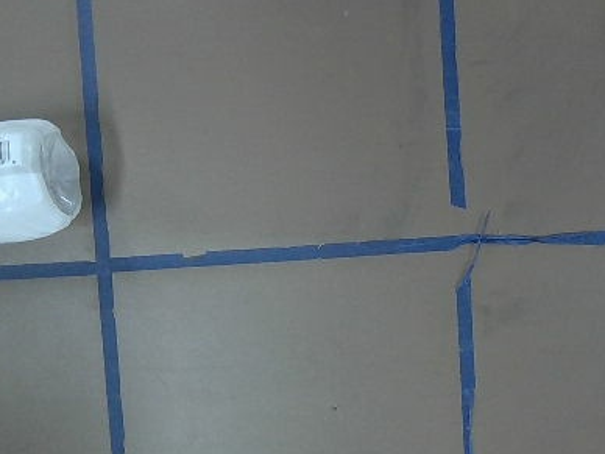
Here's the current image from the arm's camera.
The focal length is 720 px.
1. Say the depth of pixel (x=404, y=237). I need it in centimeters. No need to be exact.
49 centimeters, roughly.
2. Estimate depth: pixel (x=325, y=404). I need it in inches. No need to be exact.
It's 20 inches away.
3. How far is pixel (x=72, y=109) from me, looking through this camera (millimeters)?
506 millimeters.
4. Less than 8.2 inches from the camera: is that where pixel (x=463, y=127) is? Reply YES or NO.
NO
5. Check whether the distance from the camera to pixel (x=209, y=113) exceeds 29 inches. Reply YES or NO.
NO
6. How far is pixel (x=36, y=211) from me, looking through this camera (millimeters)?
Roughly 457 millimeters from the viewpoint.
